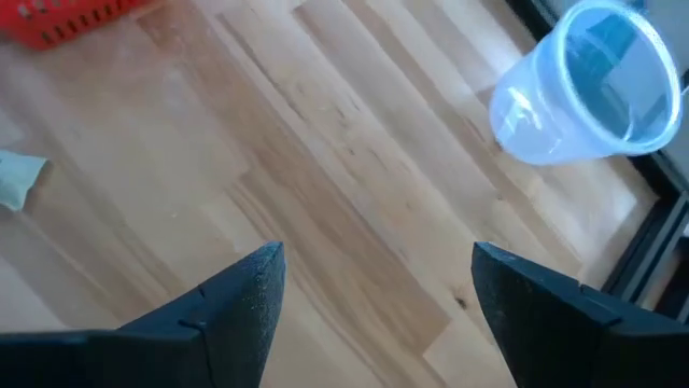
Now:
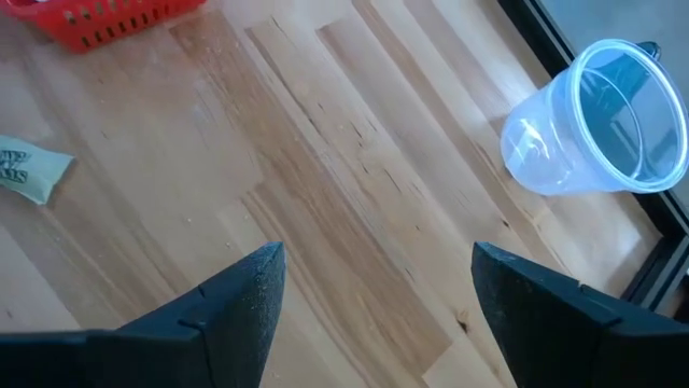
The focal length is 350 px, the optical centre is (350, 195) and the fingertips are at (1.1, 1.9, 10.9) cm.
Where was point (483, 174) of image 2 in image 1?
[473, 147]
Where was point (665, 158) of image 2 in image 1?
[658, 119]
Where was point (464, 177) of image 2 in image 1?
[454, 152]
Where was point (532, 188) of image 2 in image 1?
[523, 159]
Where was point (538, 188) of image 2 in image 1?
[530, 158]
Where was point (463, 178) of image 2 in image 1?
[453, 153]
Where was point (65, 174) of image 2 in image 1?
[39, 177]
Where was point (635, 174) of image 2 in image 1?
[627, 135]
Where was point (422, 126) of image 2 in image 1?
[407, 103]
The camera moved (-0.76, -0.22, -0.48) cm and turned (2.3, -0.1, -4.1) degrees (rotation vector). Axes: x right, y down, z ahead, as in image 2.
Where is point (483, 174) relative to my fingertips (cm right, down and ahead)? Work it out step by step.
Same point in image 1: (473, 147)
Lens distortion: small
With the camera's turn undone = (473, 147) rotated by (-2.3, 0.1, 4.1) degrees = (476, 170)
Shift in x = 476 − 483 = -7 px, too small to triangulate
Depth ≈ 28.4 cm
Right of the camera = (x − centre x) × depth ÷ focal length = (483 − 350) × 28.4 ÷ 350 = 10.8 cm
Down from the camera = (y − centre y) × depth ÷ focal length = (174 − 195) × 28.4 ÷ 350 = -1.7 cm
From the fingertips = (right, down, depth) − fingertips = (10.8, -1.7, 28.4) − (1.1, 1.9, 10.9) = (9.7, -3.6, 17.5) cm
Between the fingers? no
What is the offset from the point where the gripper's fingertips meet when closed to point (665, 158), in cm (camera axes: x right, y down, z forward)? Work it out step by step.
Same point in image 1: (658, 119)
Lens distortion: small
With the camera's turn undone = (658, 119) rotated by (-2.3, 0.1, 4.1) degrees = (661, 156)
Shift in x = 661 − 665 = -4 px, too small to triangulate
Depth ≈ 24.2 cm
Right of the camera ≈ 22.1 cm
Down from the camera ≈ -2.6 cm
From the fingertips = (right, down, depth) − fingertips = (22.1, -2.6, 24.2) − (1.1, 1.9, 10.9) = (21.0, -4.5, 13.3) cm
Between the fingers? no
